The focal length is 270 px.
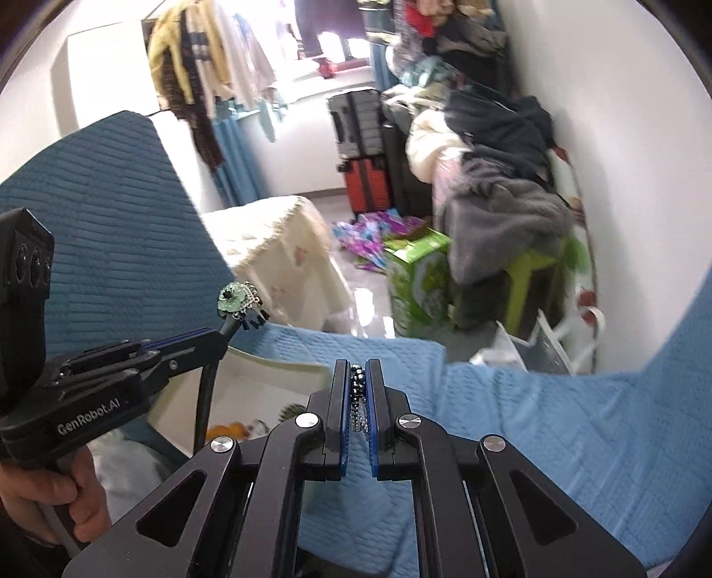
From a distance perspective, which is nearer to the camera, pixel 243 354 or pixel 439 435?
pixel 439 435

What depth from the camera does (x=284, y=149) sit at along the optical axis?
203.2 cm

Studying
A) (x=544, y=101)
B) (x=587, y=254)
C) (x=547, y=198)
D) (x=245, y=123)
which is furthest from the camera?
(x=245, y=123)

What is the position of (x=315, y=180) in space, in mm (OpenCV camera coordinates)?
(-327, -1006, 2204)

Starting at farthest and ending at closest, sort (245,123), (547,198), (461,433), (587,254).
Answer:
(245,123)
(587,254)
(547,198)
(461,433)

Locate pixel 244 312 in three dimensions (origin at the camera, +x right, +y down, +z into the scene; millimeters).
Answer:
(-70, 10, 165)

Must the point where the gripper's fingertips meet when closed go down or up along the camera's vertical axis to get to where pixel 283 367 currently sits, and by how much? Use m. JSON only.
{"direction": "down", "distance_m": 0.056}

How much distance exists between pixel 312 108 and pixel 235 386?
6.765ft

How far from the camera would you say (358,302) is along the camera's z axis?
1182 millimetres

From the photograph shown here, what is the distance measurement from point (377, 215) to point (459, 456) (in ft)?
4.83

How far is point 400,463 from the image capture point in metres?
0.07

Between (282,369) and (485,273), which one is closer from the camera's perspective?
(282,369)

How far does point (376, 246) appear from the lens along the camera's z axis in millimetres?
1329

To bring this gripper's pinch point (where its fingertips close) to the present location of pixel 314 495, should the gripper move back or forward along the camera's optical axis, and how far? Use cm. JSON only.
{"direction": "forward", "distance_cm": 15.2}

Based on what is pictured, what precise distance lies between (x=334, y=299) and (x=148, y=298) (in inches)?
25.52

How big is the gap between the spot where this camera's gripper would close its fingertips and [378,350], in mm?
324

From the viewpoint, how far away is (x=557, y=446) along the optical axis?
0.25 metres

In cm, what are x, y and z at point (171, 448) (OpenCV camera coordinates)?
(-28.7, 23.9, 31.0)

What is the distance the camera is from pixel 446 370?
0.39 meters

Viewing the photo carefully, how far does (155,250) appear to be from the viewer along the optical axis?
32.6 centimetres

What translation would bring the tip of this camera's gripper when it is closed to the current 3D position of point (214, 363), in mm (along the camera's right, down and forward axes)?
(-85, 4, 18)

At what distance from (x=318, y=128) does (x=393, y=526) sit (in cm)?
229.0

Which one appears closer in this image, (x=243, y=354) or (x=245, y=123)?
(x=243, y=354)

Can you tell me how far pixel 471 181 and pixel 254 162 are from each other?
216.7 cm

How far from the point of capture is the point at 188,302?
0.38m

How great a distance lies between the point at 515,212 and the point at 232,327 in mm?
580

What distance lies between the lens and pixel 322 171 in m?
2.13
